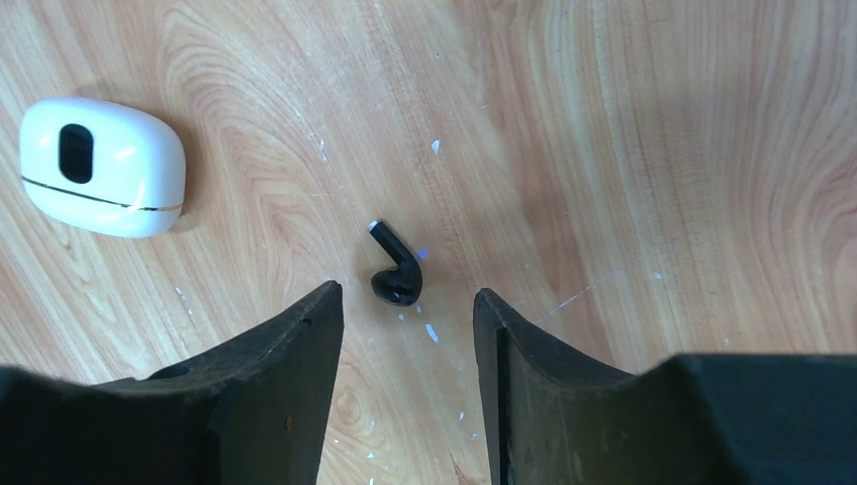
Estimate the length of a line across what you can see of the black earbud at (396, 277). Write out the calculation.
Physical size ≈ 2.6 cm
Opposite edges: (394, 233), (398, 305)
Size in pixels = √((398 - 394)² + (305 - 233)²) = 72 px
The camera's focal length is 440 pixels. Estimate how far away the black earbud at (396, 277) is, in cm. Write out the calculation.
Depth = focal length · physical size / size in pixels = 440 · 2.6 / 72 = 15.9 cm
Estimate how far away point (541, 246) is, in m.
0.153
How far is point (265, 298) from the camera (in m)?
0.172
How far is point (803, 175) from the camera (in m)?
0.136
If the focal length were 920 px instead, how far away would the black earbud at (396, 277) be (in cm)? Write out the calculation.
Depth = focal length · physical size / size in pixels = 920 · 2.6 / 72 = 33.2 cm
